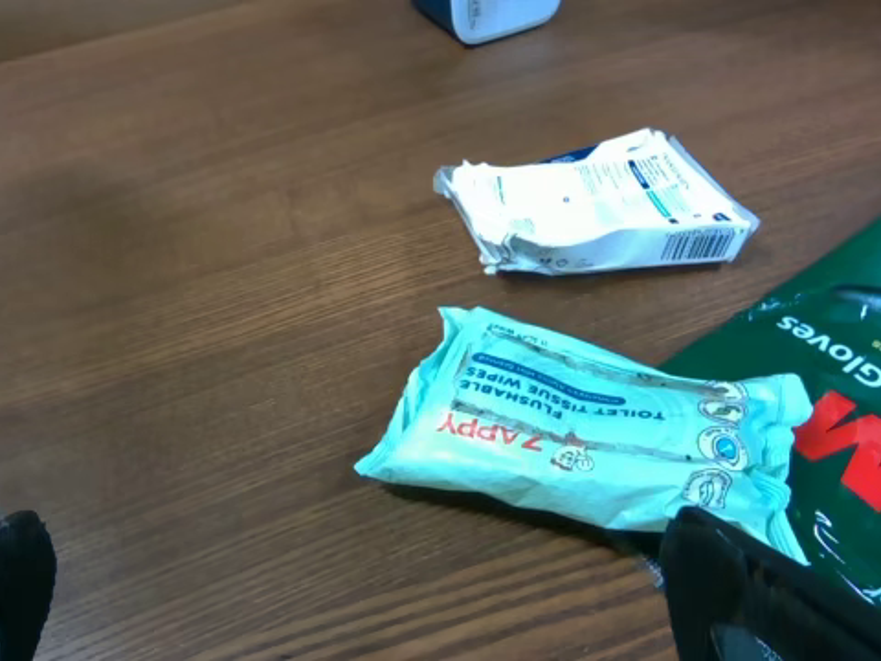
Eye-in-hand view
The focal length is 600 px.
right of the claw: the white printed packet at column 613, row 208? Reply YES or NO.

YES

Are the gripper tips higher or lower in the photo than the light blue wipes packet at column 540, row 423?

lower

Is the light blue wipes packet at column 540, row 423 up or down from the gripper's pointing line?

down

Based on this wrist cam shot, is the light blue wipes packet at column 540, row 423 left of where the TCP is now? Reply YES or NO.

NO

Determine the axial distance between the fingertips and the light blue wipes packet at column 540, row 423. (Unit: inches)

~3.2 inches

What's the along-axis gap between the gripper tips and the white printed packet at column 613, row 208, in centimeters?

~18.7 centimeters

